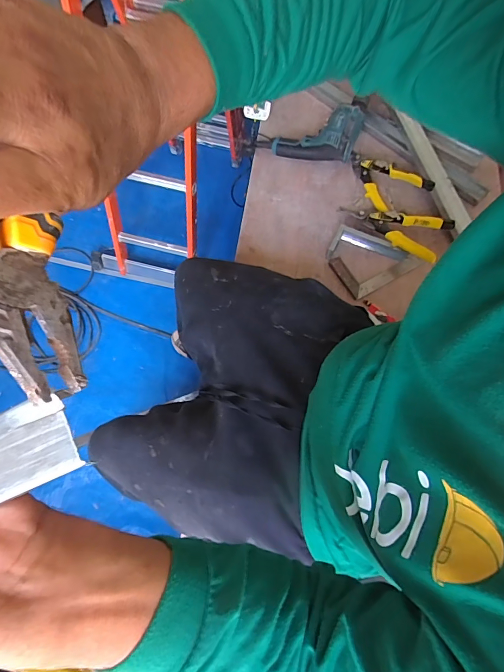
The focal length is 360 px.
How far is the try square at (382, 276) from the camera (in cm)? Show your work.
Edges: (328, 263), (421, 264)
Real size: about 20.4 cm
Apparent size = sqrt((421 - 328)^2 + (264 - 263)^2) = 93 px
Distance = focal length * real size / apparent size = 360 * 20.4 / 93 = 79.0 cm
